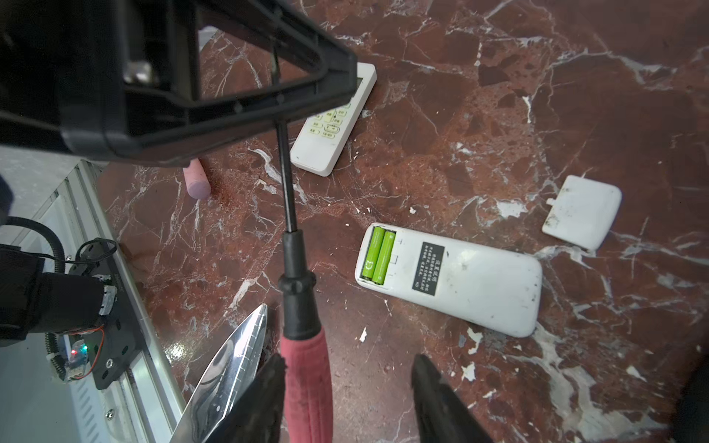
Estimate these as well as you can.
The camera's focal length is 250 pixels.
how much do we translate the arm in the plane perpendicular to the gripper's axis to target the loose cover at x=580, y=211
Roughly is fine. 18 centimeters right, then 1 centimeter up.
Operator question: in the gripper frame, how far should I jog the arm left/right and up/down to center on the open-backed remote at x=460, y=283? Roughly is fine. Move 9 centimeters right and 3 centimeters down.
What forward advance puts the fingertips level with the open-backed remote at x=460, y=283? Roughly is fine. 9 centimeters.
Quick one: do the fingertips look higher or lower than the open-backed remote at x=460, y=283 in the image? In the image, the fingertips appear lower than the open-backed remote at x=460, y=283.
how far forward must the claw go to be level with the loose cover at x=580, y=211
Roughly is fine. 11 centimeters.
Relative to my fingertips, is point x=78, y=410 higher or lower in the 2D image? In the 2D image, point x=78, y=410 appears lower than the fingertips.
